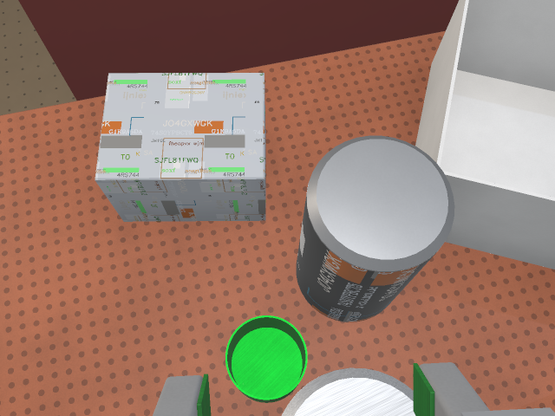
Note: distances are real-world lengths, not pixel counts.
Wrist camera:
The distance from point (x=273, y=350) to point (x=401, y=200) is 0.138 m.
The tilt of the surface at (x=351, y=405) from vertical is 90°.
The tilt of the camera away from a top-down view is 22°.
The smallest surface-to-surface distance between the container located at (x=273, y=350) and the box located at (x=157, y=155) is 0.070 m.
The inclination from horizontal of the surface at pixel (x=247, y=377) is 0°.
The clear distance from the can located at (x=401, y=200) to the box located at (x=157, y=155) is 0.030 m.
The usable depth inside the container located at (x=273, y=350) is 0.030 m.
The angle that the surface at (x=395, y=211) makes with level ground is 0°.
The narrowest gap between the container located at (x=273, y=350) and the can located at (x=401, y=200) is 0.022 m.
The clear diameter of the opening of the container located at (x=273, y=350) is 0.043 m.
